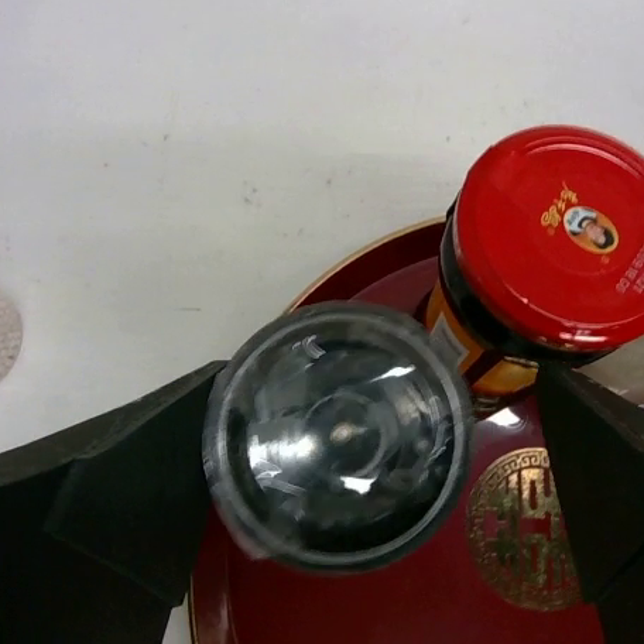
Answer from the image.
The nearer to the camera, of the silver-lidded jar and the red tray, is the silver-lidded jar.
For the silver-lidded jar, the width is 6.2 cm.
In the real scene, the silver-lidded jar near (x=335, y=439) and the red tray near (x=492, y=579) are separated by 16.0 cm, point to point.
